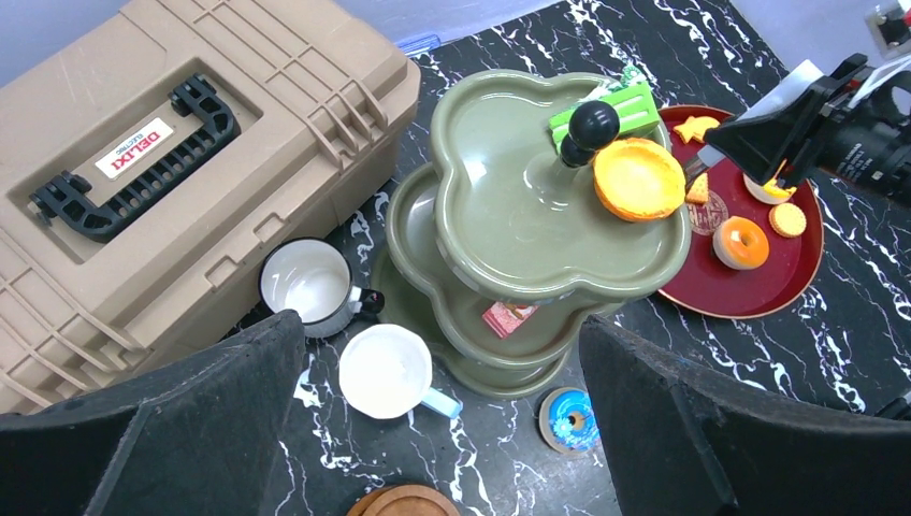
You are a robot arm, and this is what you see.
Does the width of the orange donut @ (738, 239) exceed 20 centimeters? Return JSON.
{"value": false}
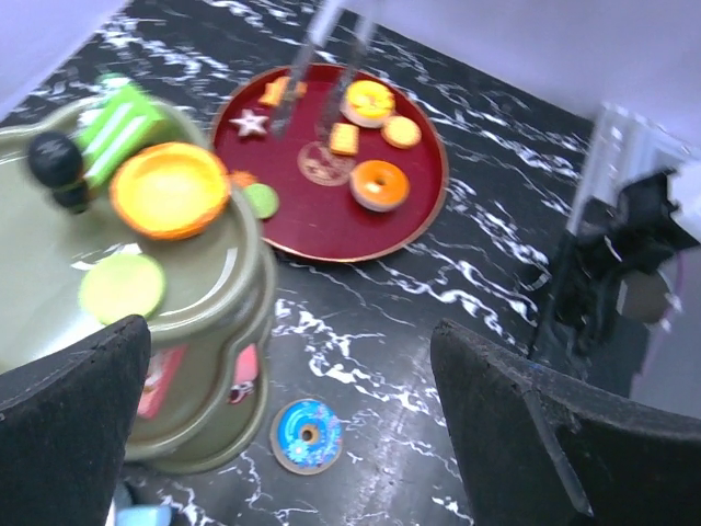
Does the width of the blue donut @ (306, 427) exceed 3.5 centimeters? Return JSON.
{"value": true}
